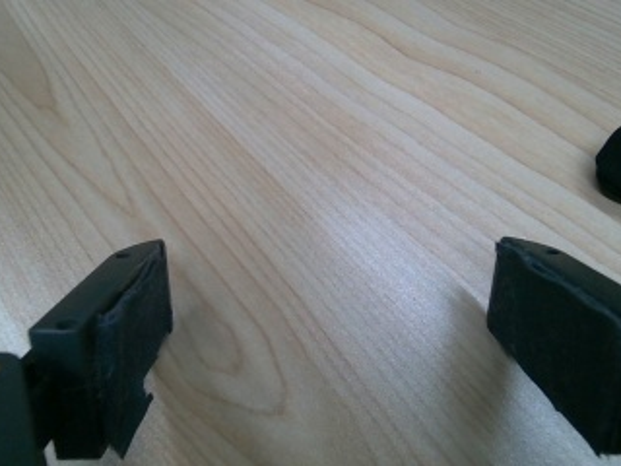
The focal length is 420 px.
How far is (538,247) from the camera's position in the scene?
8.2cm

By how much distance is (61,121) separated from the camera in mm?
130

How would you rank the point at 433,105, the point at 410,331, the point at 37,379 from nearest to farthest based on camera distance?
the point at 37,379 → the point at 410,331 → the point at 433,105

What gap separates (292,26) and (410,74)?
0.05 meters

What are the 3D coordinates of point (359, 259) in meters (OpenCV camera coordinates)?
(0.013, 0.007, 0.111)

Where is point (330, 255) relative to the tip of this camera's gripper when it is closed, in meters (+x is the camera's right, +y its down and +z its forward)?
(0.001, -0.001, -0.002)

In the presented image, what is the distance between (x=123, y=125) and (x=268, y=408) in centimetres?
9.6

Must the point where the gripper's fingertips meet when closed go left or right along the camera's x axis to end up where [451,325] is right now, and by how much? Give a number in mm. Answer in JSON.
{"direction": "right", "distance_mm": 30}

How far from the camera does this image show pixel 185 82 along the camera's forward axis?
0.14 meters

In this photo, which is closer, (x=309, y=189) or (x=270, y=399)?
(x=270, y=399)

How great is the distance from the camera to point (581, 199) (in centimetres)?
12.3

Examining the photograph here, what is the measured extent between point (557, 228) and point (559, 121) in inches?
1.62

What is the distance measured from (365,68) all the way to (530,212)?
71 mm

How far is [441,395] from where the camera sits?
0.10 meters

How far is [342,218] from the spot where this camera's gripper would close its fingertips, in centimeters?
1.2

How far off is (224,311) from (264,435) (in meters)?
0.03

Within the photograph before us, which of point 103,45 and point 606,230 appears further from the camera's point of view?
point 103,45

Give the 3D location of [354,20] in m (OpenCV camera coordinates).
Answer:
(0.016, -0.080, 0.159)

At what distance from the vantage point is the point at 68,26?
0.504ft

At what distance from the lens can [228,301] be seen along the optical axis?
0.10 meters

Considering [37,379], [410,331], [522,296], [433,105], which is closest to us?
[37,379]

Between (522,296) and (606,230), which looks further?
(606,230)

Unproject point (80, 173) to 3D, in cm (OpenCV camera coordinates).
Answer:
(-6.8, -1.7, 12.1)

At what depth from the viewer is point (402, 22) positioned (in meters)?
0.16

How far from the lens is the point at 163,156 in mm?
125

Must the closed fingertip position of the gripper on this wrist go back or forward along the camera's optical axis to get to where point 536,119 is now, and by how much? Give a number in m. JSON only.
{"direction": "forward", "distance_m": 0.025}

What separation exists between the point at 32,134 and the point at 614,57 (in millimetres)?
199
